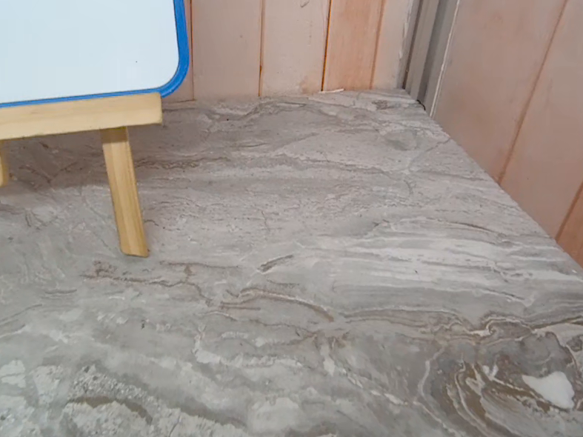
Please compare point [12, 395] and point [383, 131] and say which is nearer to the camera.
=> Point [12, 395].
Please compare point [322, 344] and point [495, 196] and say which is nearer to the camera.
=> Point [322, 344].
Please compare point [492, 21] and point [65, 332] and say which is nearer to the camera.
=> Point [65, 332].
